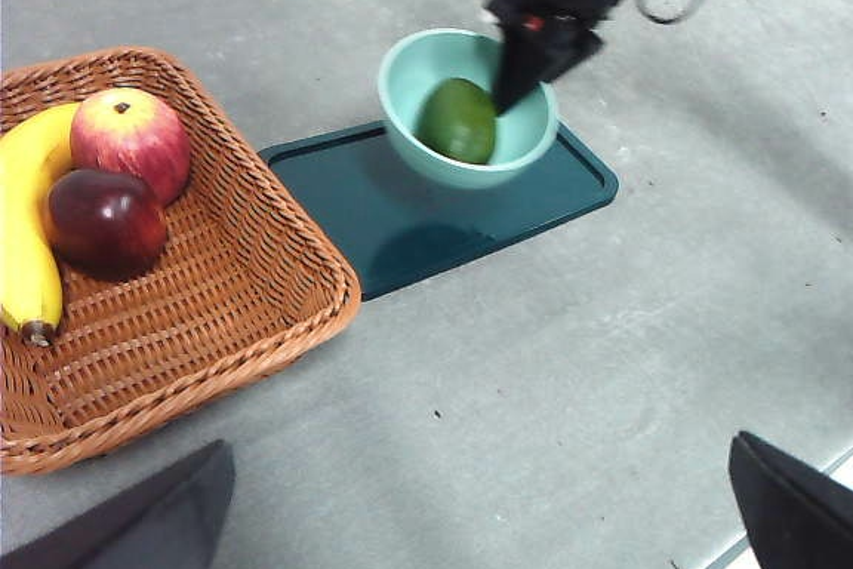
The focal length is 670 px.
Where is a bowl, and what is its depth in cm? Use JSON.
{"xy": [410, 65], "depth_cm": 48.5}
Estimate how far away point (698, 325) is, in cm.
49.0
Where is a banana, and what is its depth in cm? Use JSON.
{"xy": [25, 248], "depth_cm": 37.6}
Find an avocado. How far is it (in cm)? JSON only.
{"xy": [458, 119], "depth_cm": 47.7}
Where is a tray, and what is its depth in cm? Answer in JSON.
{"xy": [407, 220], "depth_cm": 50.5}
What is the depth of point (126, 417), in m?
0.312
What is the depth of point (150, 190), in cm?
40.3
